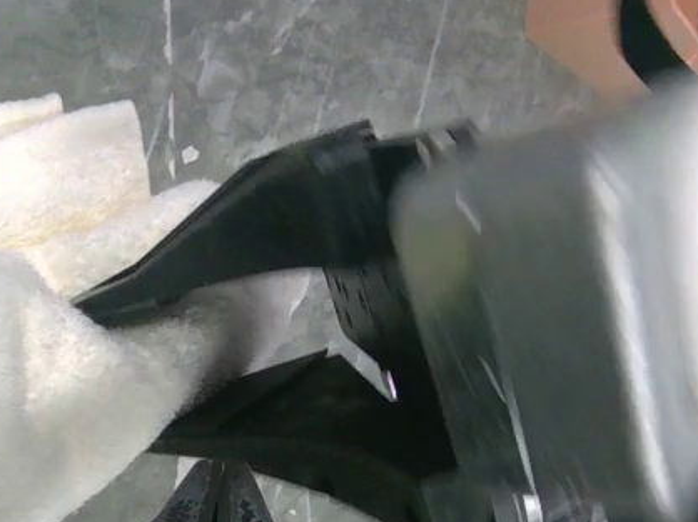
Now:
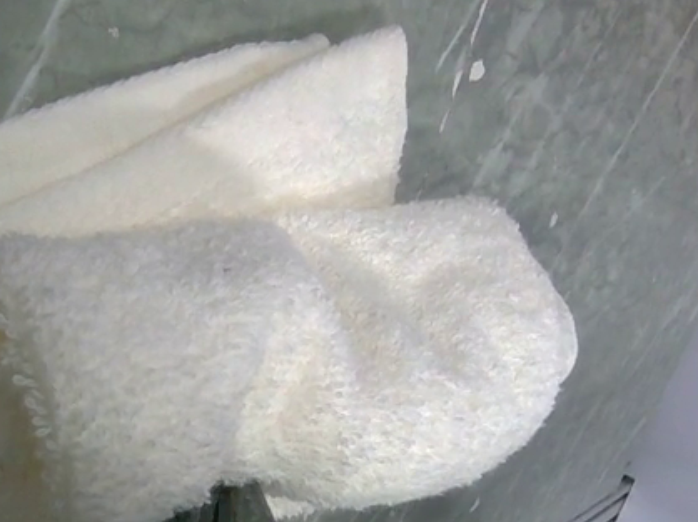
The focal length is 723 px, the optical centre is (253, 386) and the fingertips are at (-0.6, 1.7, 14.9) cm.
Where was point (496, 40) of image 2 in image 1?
[199, 129]
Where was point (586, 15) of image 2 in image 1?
[293, 83]
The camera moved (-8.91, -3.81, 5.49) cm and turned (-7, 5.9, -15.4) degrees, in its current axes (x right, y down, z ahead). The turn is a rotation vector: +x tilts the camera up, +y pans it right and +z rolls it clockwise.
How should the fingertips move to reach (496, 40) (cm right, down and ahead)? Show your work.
Match in image 1: (199, 129)
Lens distortion: small
With the camera's turn undone = (199, 129) rotated by (7, -5.9, 15.4) degrees = (207, 7)
Shift in x = 207 - 496 = -289 px
Pixels from centre = 207 - 253 = -46 px
Depth = (focal length × move right - pixels from centre × move ahead) / shift = (723 × (-8.91) - (-46) × 5.49) / (-289) = (-6441.93 - (-252.54)) / (-289) = -6189.39 / (-289) = 21.4 cm
Right of the camera = (x - centre x) × depth / focal length = (496 - 253) × 21.4 / 723 = 7.2 cm
Down from the camera = (y - centre y) × depth / focal length = (40 - 386) × 21.4 / 723 = -10.2 cm
From the fingertips = (right, down, depth) - fingertips = (7.2, -10.2, 21.4) - (-0.6, 1.7, 14.9) = (7.8, -11.9, 6.5) cm
Is that point where the fingertips would close? no
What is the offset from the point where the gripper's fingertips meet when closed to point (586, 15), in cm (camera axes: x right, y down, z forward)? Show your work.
Match in image 1: (293, 83)
Lens distortion: small
With the camera's turn undone = (293, 83) rotated by (7, -5.9, 15.4) degrees = (315, -11)
Shift in x = 315 - 586 = -271 px
Pixels from centre = 315 - 253 = 62 px
Depth = (focal length × move right - pixels from centre × move ahead) / shift = (723 × (-8.91) - 62 × 5.49) / (-271) = (-6441.93 - 340.38) / (-271) = -6782.31 / (-271) = 25.0 cm
Right of the camera ≈ 11.7 cm
Down from the camera ≈ -13.0 cm
From the fingertips = (right, down, depth) - fingertips = (11.7, -13.0, 25.0) - (-0.6, 1.7, 14.9) = (12.3, -14.7, 10.1) cm
Is that point where the fingertips would close? no
